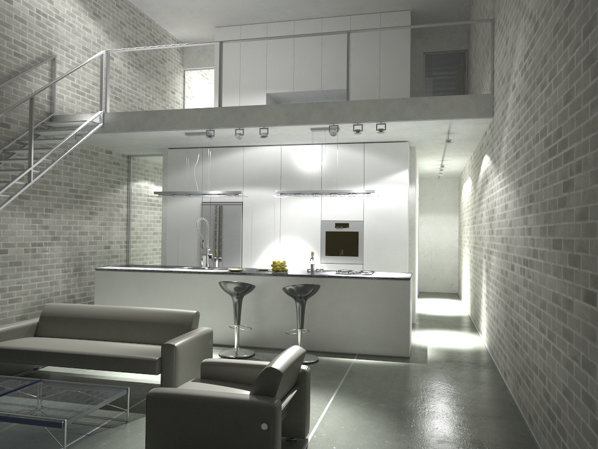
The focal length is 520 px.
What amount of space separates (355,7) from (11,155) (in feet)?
22.5

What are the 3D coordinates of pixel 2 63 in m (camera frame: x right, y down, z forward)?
(-4.08, -2.22, 7.14)

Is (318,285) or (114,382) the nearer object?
(114,382)

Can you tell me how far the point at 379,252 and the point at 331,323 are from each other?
6.96 ft

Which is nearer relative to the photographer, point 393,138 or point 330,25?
point 393,138

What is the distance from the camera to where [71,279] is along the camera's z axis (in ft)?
28.1

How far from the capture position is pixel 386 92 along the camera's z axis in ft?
34.3

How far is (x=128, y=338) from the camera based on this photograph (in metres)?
5.28

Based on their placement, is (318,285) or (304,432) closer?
(304,432)

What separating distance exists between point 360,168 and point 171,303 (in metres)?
3.63

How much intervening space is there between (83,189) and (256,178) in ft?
9.72

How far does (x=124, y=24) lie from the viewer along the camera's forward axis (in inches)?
393

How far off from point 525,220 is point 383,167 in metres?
4.09

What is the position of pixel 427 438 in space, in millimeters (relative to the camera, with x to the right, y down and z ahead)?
(960, 1591, 3861)

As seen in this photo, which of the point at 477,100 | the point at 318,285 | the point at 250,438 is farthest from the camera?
the point at 477,100

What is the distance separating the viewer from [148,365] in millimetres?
4511

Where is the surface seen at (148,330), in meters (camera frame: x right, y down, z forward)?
(-1.53, 1.07, 5.25)

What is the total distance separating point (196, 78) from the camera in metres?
12.4

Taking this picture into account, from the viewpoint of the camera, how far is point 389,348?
6.38 metres

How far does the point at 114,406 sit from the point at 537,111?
13.8 feet

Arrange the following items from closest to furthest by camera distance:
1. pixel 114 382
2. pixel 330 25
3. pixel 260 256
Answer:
1. pixel 114 382
2. pixel 260 256
3. pixel 330 25

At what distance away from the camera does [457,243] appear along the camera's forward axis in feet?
44.2

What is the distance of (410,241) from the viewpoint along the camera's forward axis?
883 centimetres
